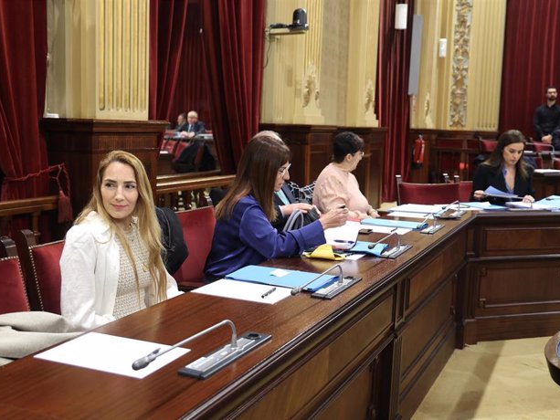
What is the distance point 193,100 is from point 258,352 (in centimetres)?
1343

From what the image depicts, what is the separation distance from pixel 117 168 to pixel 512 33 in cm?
1153

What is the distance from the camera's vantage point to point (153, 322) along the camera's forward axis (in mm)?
1938

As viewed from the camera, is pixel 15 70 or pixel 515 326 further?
pixel 515 326

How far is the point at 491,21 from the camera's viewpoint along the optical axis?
12.1 meters

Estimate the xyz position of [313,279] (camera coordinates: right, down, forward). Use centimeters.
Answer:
(12, 24, 241)

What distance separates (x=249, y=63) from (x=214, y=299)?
13.3ft

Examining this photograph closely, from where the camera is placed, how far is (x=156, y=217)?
2628 mm

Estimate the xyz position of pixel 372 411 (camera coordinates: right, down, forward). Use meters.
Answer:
(0.36, 0.78, 2.74)

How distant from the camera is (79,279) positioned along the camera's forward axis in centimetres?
222

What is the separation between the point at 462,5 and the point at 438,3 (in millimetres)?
735

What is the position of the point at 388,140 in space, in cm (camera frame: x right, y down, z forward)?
(157, -101, 1018)

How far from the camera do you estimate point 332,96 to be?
864 cm

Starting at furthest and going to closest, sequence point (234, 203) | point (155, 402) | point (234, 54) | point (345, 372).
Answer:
1. point (234, 54)
2. point (234, 203)
3. point (345, 372)
4. point (155, 402)

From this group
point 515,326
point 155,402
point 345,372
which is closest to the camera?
point 155,402

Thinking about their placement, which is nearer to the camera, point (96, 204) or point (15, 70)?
point (96, 204)

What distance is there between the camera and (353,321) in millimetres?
2299

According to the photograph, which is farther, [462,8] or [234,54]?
[462,8]

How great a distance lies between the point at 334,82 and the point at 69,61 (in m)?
5.00

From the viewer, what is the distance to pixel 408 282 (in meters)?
2.99

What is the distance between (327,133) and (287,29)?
50.3 inches

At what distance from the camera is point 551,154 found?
330 inches

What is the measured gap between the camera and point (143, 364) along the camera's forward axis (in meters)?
1.54
